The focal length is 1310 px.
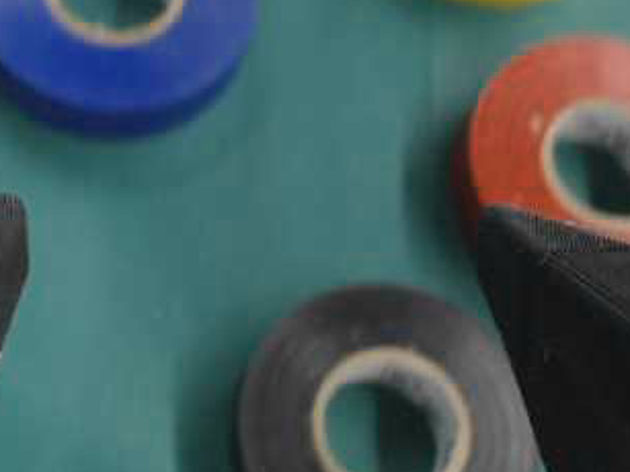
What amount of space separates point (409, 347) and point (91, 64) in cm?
10.4

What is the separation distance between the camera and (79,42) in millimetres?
322

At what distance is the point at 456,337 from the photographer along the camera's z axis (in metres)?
0.312

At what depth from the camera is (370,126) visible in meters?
0.350

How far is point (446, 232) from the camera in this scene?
34.2cm

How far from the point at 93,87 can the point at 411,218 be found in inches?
3.50

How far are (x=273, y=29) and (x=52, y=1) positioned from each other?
6.3cm

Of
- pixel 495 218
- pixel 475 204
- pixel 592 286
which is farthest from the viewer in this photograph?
pixel 475 204

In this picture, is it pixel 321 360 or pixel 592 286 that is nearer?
pixel 592 286

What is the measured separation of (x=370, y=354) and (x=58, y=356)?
2.89 inches

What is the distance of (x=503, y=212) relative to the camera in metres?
0.160

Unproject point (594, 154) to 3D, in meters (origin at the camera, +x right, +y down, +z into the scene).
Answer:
(0.076, -0.022, 0.362)

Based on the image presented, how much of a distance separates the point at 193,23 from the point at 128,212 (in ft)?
0.168

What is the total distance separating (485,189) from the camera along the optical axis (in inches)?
12.93

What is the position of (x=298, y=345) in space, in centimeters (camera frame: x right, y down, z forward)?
(-0.4, 2.5, 30.3)

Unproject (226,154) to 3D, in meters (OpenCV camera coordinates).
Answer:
(-0.023, -0.021, 0.338)

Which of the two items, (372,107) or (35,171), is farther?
(372,107)

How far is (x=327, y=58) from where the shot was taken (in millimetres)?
356

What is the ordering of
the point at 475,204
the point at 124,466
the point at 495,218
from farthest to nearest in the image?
1. the point at 475,204
2. the point at 124,466
3. the point at 495,218

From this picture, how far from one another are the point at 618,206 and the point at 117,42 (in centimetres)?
14.1

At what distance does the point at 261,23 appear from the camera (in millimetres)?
356

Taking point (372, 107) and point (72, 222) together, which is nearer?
point (72, 222)

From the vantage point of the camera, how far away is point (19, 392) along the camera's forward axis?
0.991ft
